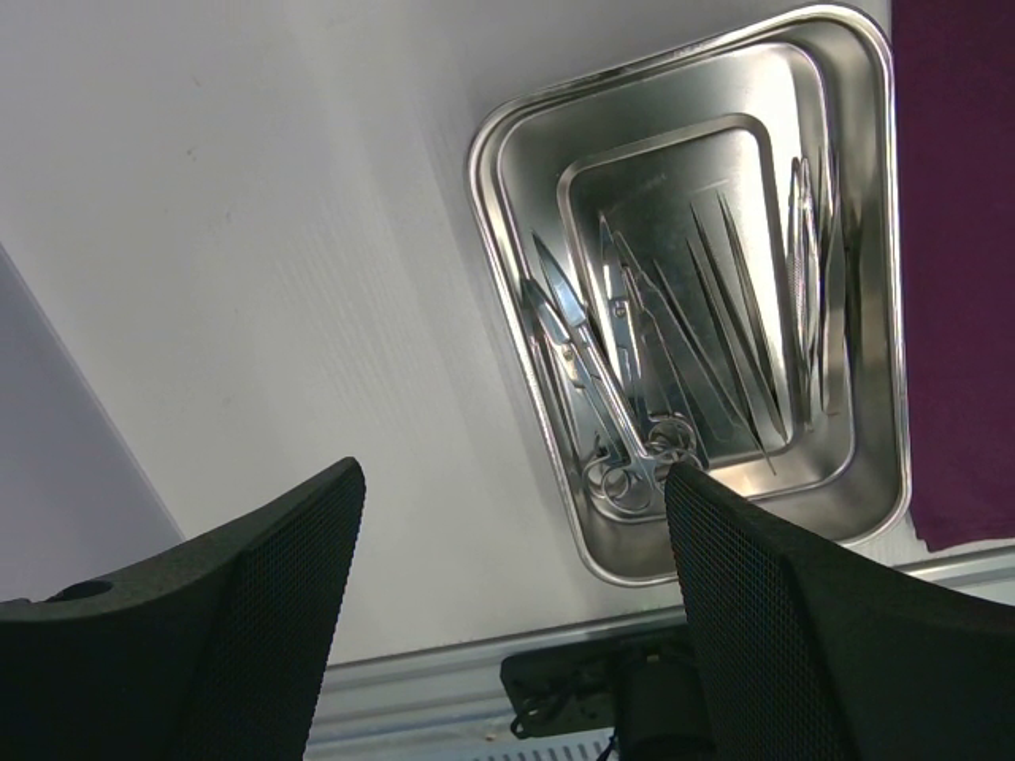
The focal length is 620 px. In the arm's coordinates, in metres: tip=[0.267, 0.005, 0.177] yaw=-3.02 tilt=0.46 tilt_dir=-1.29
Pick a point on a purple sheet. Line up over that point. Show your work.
Purple sheet: pixel (953, 46)
Where the gripper would land: (543, 294)
Gap right in the picture ≈ 0.162 m
Gap up in the picture ≈ 0.104 m
Picture right, in the arm's axes = (cos(yaw), sin(yaw)) = (cos(-3.02), sin(-3.02)) = (-0.993, -0.121)
Picture up, in the arm's axes = (-sin(yaw), cos(yaw)) = (0.121, -0.993)
Move = gap right × picture right + gap up × picture up = 0.162 × (-0.993, -0.121) + 0.104 × (0.121, -0.993) = (-0.148, -0.123) m
New position = tip + move = (0.267, 0.005) + (-0.148, -0.123) = (0.119, -0.118) m
Length of the move = √((-0.148)² + (-0.123)²) = 0.192 m
Lined up already (within 0.02 m)? 0.192 ≥ 0.02, so no
